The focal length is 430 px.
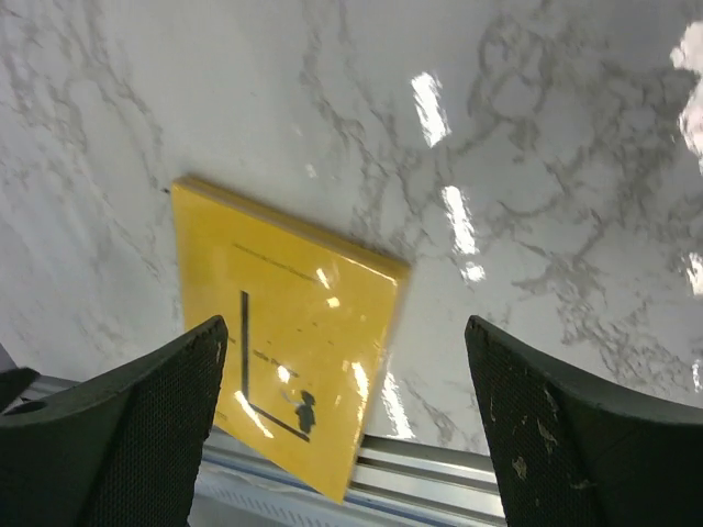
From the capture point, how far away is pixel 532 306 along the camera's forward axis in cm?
19.1

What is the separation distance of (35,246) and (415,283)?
1.266 ft

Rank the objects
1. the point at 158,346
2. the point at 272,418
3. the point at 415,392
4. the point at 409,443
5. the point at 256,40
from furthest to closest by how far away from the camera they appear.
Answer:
the point at 158,346 → the point at 272,418 → the point at 409,443 → the point at 415,392 → the point at 256,40

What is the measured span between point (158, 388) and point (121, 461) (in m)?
0.018

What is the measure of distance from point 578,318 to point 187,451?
6.31 inches

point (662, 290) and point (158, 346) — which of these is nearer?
point (662, 290)

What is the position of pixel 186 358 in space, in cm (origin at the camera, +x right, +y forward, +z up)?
(-4.3, 11.2, -2.5)

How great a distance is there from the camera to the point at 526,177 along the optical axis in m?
0.167

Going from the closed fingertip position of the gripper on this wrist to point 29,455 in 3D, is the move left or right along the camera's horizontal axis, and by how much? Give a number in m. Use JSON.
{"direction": "left", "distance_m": 0.042}

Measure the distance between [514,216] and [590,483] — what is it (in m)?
0.123

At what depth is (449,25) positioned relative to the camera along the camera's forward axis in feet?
0.512

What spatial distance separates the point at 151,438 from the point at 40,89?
30.6 cm

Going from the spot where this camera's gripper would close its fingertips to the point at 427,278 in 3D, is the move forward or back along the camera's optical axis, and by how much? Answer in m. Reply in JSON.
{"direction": "forward", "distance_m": 0.062}

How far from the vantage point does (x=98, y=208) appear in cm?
32.4

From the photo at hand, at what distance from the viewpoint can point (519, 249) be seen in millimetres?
182

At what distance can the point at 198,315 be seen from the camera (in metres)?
0.297

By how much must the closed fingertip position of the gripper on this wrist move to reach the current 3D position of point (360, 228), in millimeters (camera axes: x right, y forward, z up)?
(8, 68, 39)

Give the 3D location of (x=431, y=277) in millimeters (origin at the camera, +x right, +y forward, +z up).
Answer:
(40, 210, -6)

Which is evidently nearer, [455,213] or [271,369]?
[455,213]

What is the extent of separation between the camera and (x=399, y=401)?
0.262m

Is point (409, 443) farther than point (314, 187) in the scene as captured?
Yes

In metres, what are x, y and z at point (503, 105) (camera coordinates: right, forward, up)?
(0.058, 0.160, 0.059)

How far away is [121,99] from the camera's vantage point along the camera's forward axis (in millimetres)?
257

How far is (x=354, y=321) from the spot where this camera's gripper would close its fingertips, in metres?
0.080

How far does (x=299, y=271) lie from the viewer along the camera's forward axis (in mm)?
231

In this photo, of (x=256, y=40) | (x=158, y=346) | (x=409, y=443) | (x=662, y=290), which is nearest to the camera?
(x=662, y=290)

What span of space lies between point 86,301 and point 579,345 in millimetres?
419
